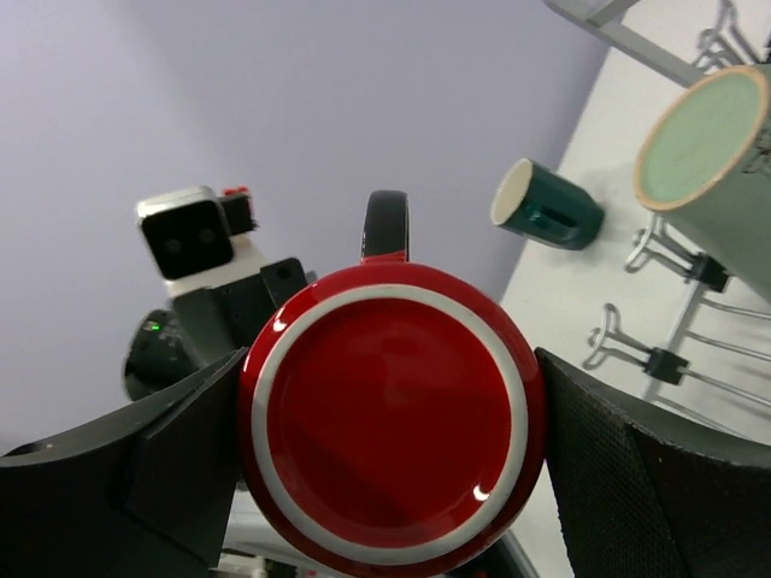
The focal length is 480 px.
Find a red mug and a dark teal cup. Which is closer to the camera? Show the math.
Red mug: pixel (392, 402), depth ≈ 11.8 cm
Dark teal cup: pixel (539, 205), depth ≈ 51.7 cm
Depths: 11.8 < 51.7
Closer: red mug
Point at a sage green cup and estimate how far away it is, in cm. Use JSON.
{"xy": [702, 169], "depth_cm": 21.0}
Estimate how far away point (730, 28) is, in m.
0.276
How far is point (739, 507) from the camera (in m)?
0.061
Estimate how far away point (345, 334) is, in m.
0.118
